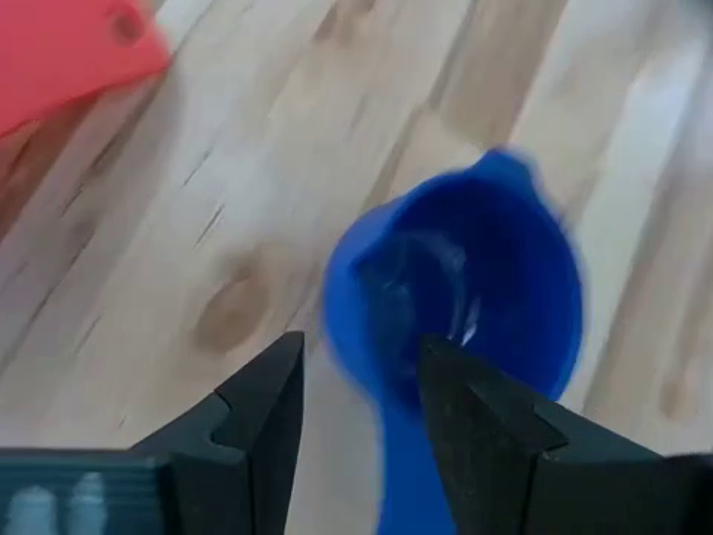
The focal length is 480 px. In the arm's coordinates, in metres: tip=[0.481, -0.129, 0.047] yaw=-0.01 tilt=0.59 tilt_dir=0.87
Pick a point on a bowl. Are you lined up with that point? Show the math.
Bowl: pixel (477, 297)
Where the gripper would land: (291, 343)
Error right in the picture ~ 0.063 m
Error up in the picture ~ 0.016 m
Picture right, in the arm's axes = (cos(yaw), sin(yaw)) = (cos(-0.01), sin(-0.01)) = (1.000, -0.010)
Picture up, in the arm's axes = (-sin(yaw), cos(yaw)) = (0.010, 1.000)
Move = error right * picture right + error up * picture up = 0.063 * (1.000, -0.010) + 0.016 * (0.010, 1.000) = (0.063, 0.015) m
Goal = tip + move = (0.481, -0.129) + (0.063, 0.015) = (0.544, -0.114) m
Length of the move = sqrt(0.063**2 + 0.015**2) = 0.065 m
Lined up (within 0.02 m)? 0.065 >= 0.02, so no
